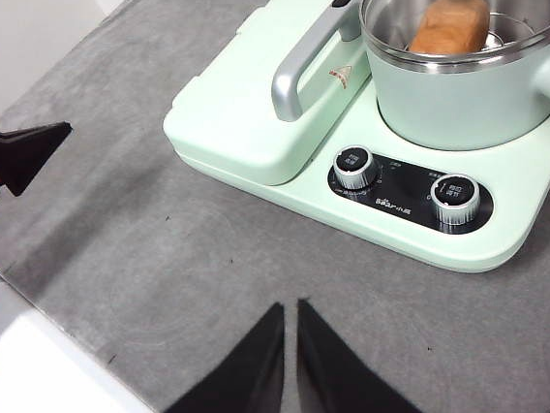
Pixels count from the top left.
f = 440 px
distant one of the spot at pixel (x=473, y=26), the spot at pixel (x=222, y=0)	the spot at pixel (x=222, y=0)
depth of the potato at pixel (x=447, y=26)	32 centimeters
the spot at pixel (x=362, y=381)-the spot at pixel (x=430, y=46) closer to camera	the spot at pixel (x=362, y=381)
